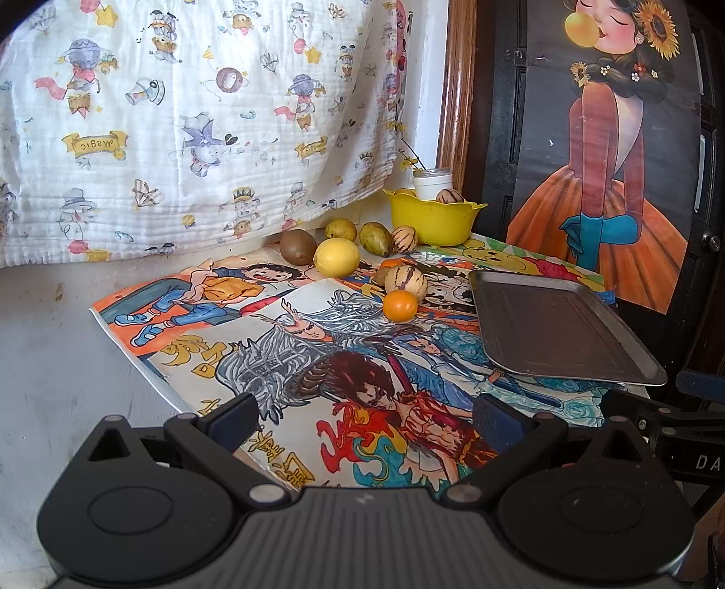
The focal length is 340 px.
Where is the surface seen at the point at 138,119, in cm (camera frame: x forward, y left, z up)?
(23.9, 22.9, 19.7)

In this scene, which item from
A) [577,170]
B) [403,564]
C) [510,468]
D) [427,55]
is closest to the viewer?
[403,564]

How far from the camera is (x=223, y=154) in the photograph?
1.092 feet

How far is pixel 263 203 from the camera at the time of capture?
0.415 m

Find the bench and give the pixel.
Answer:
(55, 363)

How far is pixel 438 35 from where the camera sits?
2.071ft

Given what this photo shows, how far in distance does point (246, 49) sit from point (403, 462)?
17.76 inches

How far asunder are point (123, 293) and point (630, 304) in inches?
46.78

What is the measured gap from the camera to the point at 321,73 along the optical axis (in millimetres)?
397

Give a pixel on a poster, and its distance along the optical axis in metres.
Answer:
(607, 159), 0.697 metres

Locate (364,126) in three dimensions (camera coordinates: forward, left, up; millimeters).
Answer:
(565, 0, 354)

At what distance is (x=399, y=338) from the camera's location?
0.297m

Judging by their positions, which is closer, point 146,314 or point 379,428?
point 379,428

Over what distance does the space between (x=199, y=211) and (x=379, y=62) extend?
1.585 feet

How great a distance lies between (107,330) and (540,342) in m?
0.435

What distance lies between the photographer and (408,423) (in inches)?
7.74

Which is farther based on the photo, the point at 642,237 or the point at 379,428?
the point at 642,237

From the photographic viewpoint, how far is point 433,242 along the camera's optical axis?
65.1cm

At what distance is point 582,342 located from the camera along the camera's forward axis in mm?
320
